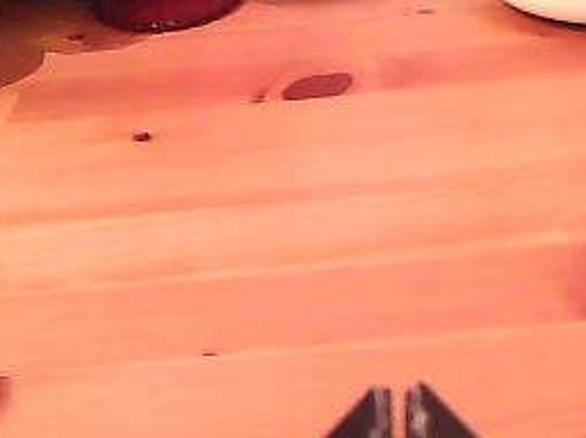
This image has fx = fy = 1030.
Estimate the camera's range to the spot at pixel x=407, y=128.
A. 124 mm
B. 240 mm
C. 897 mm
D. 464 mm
D
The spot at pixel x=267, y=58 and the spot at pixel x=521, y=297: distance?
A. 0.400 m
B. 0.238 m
B
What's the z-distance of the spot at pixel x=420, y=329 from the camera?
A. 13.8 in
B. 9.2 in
A
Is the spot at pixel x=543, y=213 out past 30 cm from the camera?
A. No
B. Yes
B
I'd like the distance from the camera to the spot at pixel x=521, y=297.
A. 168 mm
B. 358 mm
B
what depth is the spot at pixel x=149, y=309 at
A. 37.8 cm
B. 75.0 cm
A
